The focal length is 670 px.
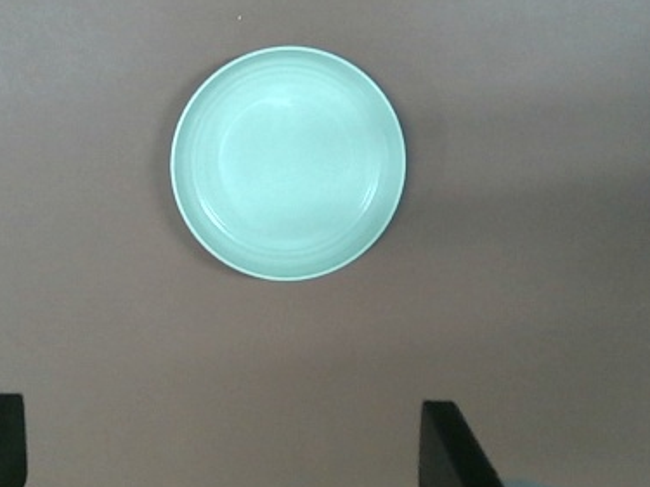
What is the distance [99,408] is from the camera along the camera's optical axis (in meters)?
0.562

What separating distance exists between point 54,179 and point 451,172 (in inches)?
12.41

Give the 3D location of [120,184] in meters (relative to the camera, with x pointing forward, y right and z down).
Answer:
(0.522, -0.163, -0.047)

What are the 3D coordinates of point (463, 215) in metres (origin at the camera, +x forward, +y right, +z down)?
(0.549, 0.110, -0.023)

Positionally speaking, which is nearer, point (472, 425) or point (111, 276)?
point (111, 276)

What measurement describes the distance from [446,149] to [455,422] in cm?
42.3

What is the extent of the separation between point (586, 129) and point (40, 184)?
1.420 ft

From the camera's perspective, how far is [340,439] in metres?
0.586

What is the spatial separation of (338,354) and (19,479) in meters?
0.437

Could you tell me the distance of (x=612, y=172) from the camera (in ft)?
1.801

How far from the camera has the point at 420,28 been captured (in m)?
0.513

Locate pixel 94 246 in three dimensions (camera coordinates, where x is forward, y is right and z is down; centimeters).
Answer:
(53.2, -18.7, 0.3)

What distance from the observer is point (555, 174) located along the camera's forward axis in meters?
0.546

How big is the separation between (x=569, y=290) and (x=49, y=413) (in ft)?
1.457

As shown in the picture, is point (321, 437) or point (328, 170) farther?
point (321, 437)

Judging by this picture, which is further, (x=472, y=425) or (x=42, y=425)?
(x=472, y=425)

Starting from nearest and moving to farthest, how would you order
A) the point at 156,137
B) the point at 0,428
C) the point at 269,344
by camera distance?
the point at 0,428
the point at 156,137
the point at 269,344

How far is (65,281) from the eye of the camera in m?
0.536

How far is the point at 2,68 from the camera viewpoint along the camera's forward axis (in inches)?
19.29

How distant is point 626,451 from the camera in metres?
0.610

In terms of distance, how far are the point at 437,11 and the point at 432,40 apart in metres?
0.022

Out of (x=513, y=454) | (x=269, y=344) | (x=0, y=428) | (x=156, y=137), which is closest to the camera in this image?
(x=0, y=428)

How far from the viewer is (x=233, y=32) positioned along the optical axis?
19.76 inches
